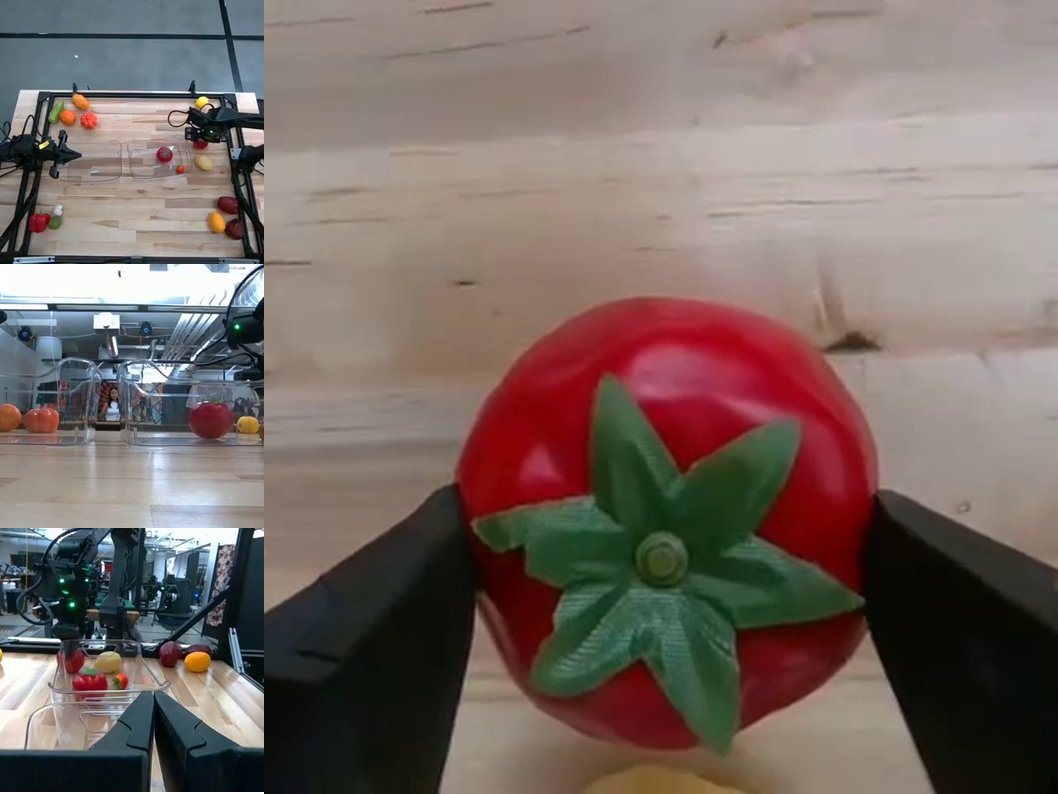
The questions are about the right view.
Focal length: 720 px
In the left-right direction, the red tomato seen at (666, 530) is displaced from the claw by 4 mm left.
